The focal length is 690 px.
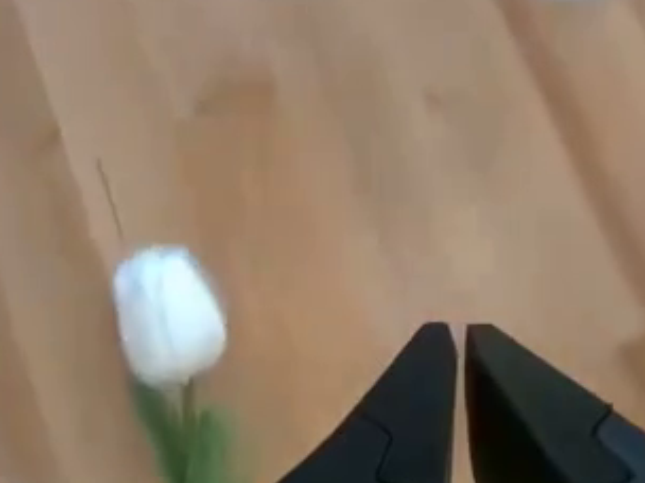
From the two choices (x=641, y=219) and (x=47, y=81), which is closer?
(x=641, y=219)

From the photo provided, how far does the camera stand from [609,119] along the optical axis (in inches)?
9.12

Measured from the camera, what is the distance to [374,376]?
0.247 metres

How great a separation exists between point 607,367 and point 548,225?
0.053 metres

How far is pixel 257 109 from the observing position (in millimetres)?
268

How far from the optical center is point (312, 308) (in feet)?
0.838

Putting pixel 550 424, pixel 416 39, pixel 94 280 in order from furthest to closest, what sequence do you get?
1. pixel 94 280
2. pixel 416 39
3. pixel 550 424

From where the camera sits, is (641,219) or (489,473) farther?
(641,219)

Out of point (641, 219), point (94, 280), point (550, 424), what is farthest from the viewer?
point (94, 280)

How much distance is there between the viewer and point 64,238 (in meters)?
0.286

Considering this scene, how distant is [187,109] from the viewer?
0.907ft

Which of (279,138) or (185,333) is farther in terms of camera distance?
(279,138)

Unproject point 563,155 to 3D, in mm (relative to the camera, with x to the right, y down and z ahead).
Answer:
(85, -31, 235)

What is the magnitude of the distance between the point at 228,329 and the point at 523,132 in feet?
0.429

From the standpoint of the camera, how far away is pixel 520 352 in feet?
0.291

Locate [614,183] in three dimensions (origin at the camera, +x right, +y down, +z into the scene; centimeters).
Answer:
(10.2, -2.0, 22.9)

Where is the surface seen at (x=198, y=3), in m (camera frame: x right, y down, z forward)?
(-0.048, -0.095, 0.279)

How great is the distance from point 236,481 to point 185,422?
2.9 centimetres

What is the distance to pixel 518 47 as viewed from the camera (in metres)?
0.243

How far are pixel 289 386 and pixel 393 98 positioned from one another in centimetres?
11.3

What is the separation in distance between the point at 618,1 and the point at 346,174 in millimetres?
116

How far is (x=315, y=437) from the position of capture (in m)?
0.251

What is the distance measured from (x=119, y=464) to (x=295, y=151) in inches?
5.37
